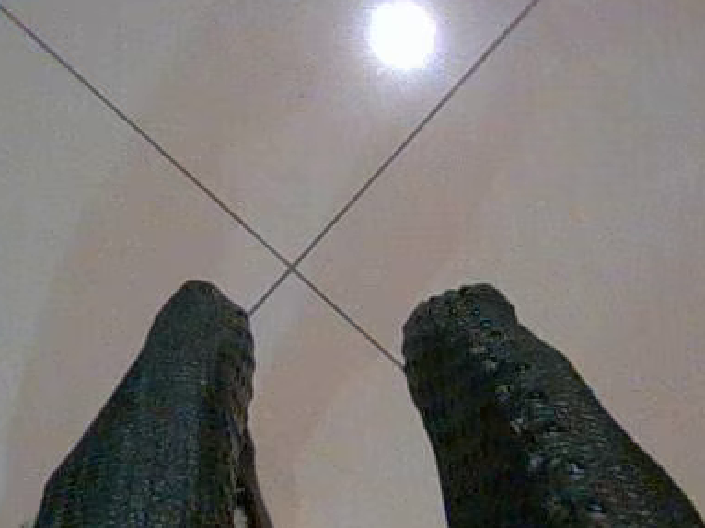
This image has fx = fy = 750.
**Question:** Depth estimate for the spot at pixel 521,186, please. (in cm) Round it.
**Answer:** 68cm

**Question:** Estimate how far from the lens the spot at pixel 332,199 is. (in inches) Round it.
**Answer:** 26in

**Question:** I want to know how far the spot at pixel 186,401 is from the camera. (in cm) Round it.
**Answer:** 7cm

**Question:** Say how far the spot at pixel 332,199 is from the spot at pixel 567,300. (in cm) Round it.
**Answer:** 22cm

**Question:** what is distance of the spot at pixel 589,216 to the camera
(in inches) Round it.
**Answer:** 27in

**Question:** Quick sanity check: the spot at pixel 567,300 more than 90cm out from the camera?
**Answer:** No

